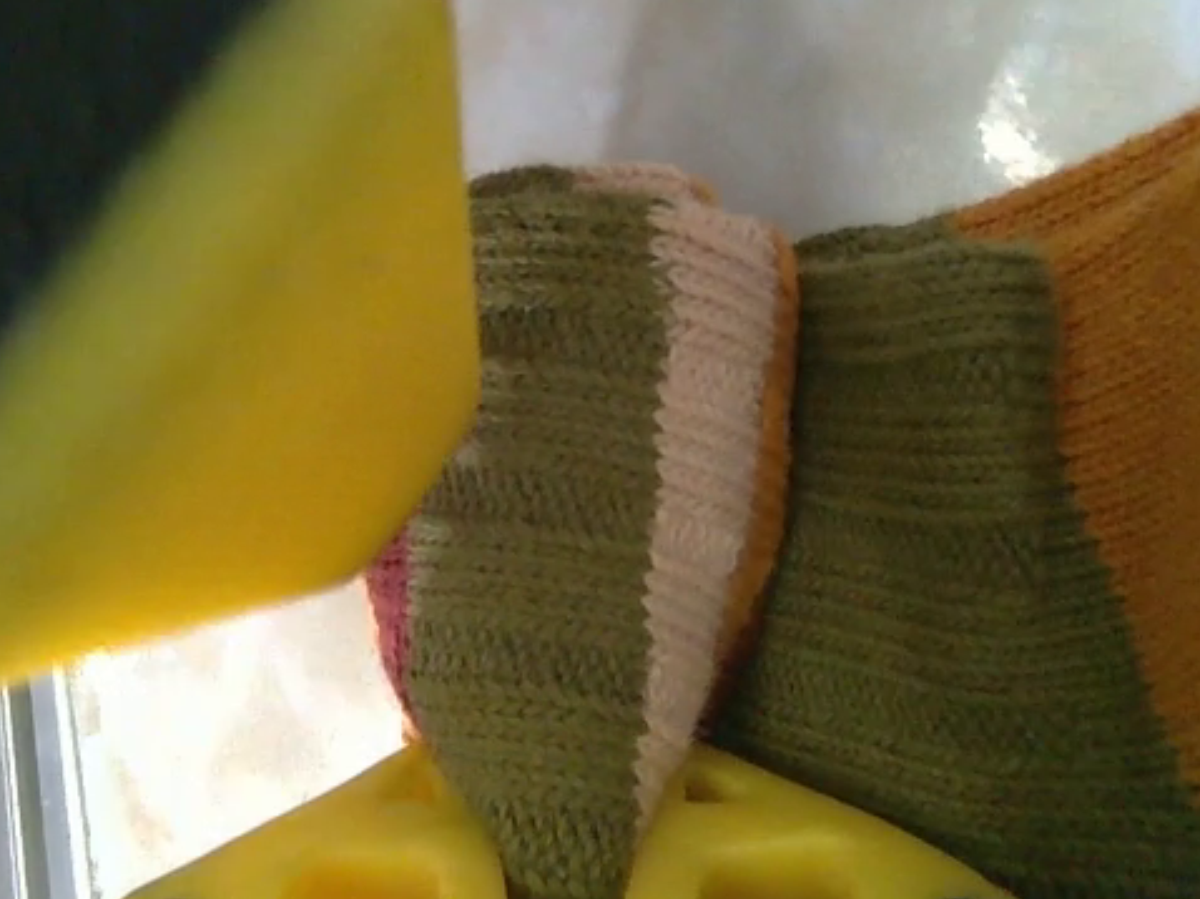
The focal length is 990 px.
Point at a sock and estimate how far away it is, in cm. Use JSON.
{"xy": [563, 591], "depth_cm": 7.1}
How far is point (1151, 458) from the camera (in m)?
0.071
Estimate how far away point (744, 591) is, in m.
0.083
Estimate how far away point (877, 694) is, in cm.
7.9
